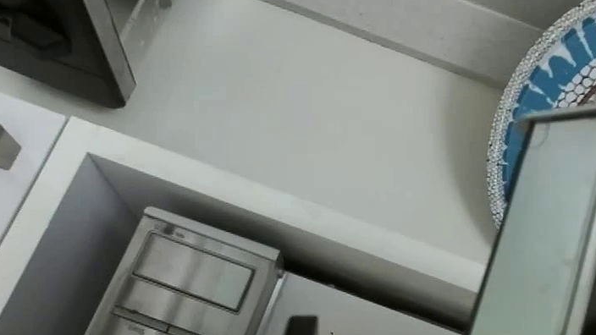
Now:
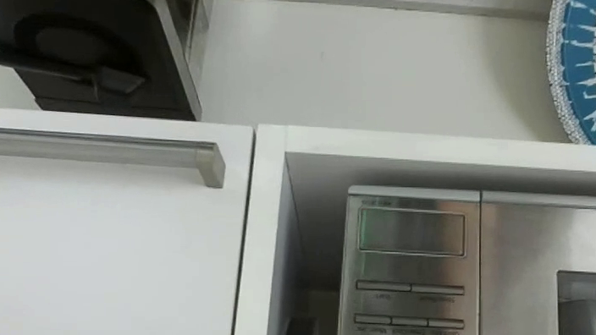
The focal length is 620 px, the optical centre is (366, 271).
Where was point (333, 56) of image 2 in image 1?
[292, 69]
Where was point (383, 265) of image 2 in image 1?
[149, 297]
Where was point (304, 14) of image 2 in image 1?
[277, 21]
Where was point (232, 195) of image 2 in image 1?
[14, 181]
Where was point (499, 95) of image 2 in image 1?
[443, 155]
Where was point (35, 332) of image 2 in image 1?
out of view
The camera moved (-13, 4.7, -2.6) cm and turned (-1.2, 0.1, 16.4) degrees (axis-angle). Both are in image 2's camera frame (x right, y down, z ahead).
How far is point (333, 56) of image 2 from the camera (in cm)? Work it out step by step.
Match in image 1: (292, 69)
Lens distortion: small
With the camera's turn undone = (292, 69) rotated by (1.2, -0.1, -16.4) degrees = (234, 84)
Parallax in x = 234 − 333 = -99 px
Pixels from centre = 234 − 366 = -132 px
Depth = (focal length × move right − pixels from centre × move ahead) / parallax = (620 × (-13) − (-132) × (-2.6)) / (-99) = (-8060 − 343.2) / (-99) = -8403.2 / (-99) = 84.9 cm
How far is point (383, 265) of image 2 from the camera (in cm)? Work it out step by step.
Match in image 1: (149, 297)
Lens distortion: small
With the camera's turn undone = (149, 297) rotated by (1.2, -0.1, -16.4) degrees = (162, 344)
Parallax in x = 162 − 383 = -221 px
Pixels from centre = 162 − 366 = -204 px
Depth = (focal length × move right − pixels from centre × move ahead) / parallax = (620 × (-13) − (-204) × (-2.6)) / (-221) = (-8060 − 530.4) / (-221) = -8590.4 / (-221) = 38.9 cm
